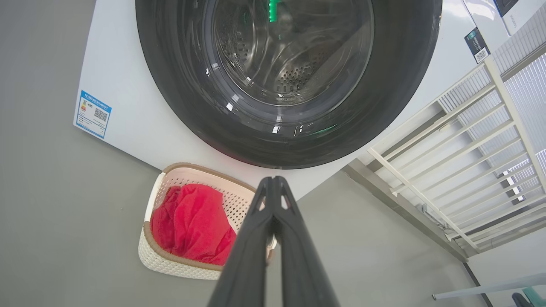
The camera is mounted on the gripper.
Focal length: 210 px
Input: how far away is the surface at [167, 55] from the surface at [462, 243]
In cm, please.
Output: approximately 281.7 cm
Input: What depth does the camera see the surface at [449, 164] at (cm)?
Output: approximately 152.2 cm
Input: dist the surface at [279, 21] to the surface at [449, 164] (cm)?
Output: approximately 177.6 cm
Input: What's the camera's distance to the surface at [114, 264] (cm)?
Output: approximately 38.9 cm
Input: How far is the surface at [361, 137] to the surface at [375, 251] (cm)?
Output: approximately 94.8 cm
